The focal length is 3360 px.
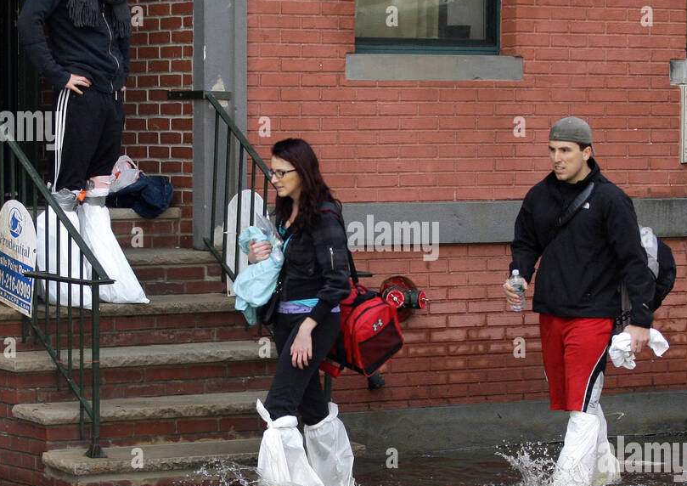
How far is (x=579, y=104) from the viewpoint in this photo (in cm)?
2108

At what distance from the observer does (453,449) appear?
20402 millimetres

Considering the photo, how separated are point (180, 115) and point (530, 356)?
2745 millimetres

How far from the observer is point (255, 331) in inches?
755

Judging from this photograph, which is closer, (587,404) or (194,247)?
(587,404)

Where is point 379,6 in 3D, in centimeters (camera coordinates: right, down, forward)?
(22, -147, 2084)

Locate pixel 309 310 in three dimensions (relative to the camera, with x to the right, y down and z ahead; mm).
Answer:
(-162, 322, 16033)

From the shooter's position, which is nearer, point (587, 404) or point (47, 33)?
point (587, 404)

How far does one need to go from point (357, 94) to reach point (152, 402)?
10.3 ft

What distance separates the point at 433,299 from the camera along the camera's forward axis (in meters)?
20.4

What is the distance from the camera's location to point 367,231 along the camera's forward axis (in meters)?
20.1

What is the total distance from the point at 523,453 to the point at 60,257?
327 cm

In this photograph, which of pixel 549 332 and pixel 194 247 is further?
pixel 194 247

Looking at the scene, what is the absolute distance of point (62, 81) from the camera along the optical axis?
18.3 meters

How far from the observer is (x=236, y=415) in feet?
58.7

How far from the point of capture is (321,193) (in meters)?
15.8

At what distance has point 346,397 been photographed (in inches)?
786

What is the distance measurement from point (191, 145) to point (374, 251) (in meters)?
1.26

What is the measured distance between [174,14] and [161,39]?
32cm

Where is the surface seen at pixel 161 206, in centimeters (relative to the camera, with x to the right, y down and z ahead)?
(-108, -22, 2001)

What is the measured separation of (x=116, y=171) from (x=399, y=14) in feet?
7.31
